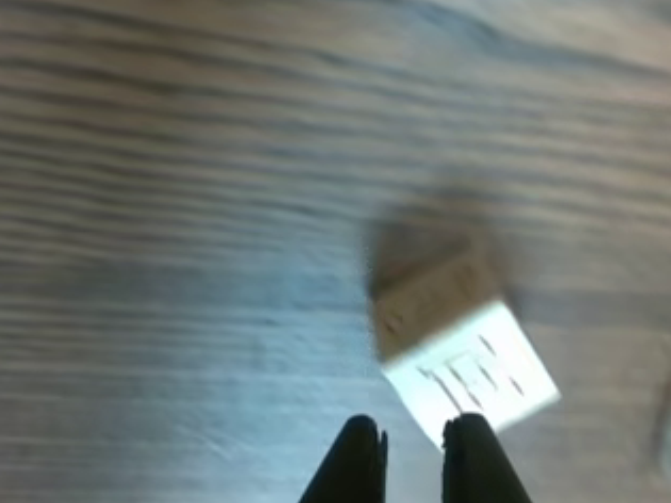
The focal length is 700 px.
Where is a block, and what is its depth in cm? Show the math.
Position in the image: (456, 354)
Edges: (395, 387), (516, 320)
Size in the image = √((516 − 395)² + (387 − 320)²) = 138 px
True size ≈ 3.0 cm
Distance from the camera = focal length × true size / size in the image = 700 × 3.0 / 138 = 15.2 cm
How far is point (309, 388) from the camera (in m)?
0.181
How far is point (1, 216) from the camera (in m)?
0.154
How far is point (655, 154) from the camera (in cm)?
16.8
